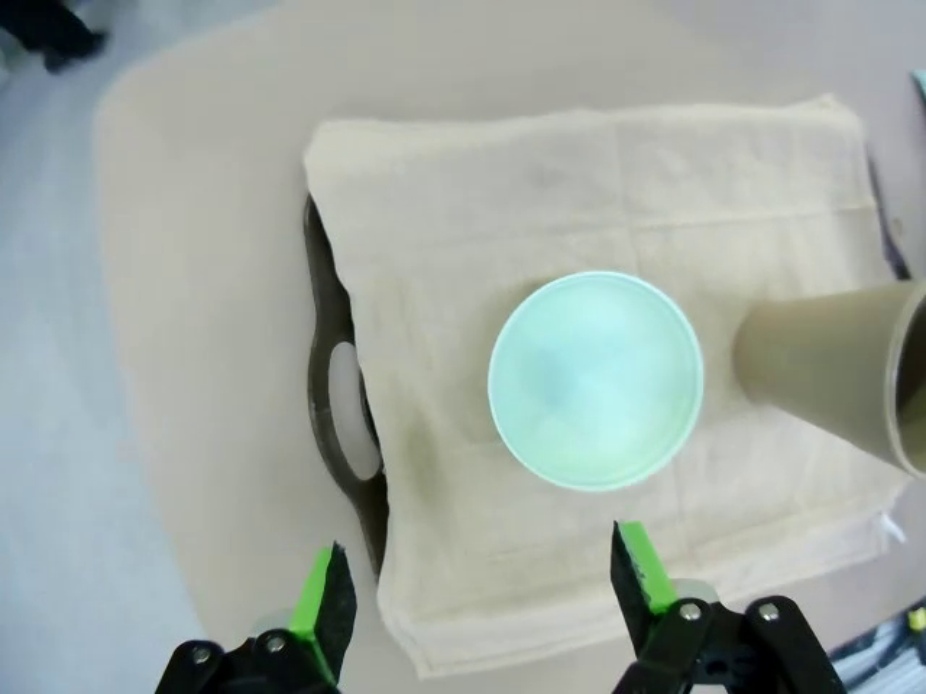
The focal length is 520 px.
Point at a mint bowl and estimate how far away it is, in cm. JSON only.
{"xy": [595, 380], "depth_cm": 29.9}
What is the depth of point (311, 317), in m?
0.32
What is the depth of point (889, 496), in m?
0.32
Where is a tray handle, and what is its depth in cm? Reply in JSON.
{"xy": [339, 418], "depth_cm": 31.8}
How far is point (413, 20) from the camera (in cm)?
30.1
